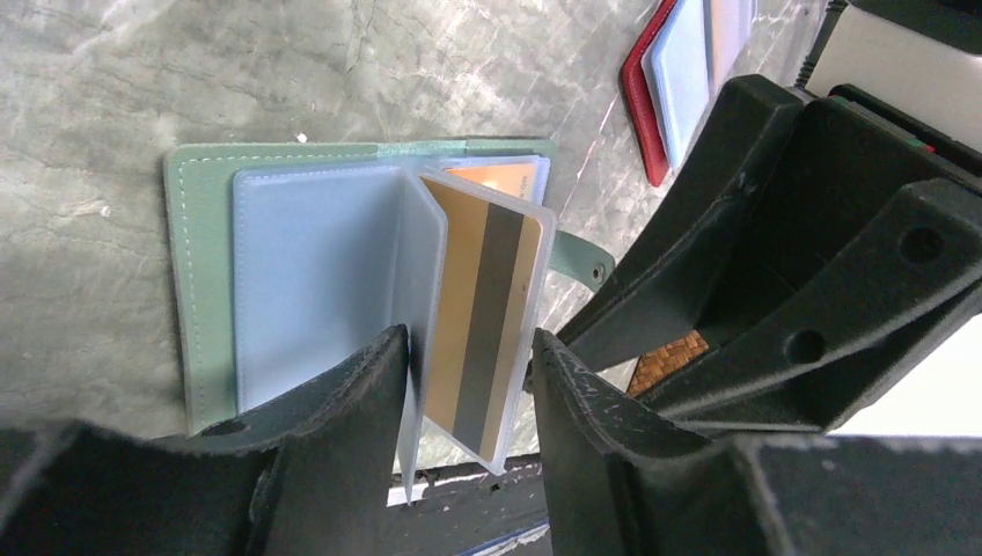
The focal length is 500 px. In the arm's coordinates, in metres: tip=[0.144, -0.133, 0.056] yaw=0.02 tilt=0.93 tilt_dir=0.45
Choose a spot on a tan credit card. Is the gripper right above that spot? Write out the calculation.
Tan credit card: at (510, 178)
Going straight down, the gripper lands at: (468, 339)
Error right in the picture ≈ 0.071 m
Error up in the picture ≈ 0.021 m
Picture right, in the arm's axes = (cos(yaw), sin(yaw)) = (cos(0.02), sin(0.02)) = (1.000, 0.020)
Picture up, in the arm's axes = (-sin(yaw), cos(yaw)) = (-0.020, 1.000)
Move = error right × picture right + error up × picture up = 0.071 × (1.000, 0.020) + 0.021 × (-0.020, 1.000) = (0.071, 0.022) m
New position = tip + move = (0.144, -0.133) + (0.071, 0.022) = (0.215, -0.111) m
Distance to move = √(0.071² + 0.022²) = 0.074 m
Lined up (within 0.02 m)? 0.074 ≥ 0.02, so no
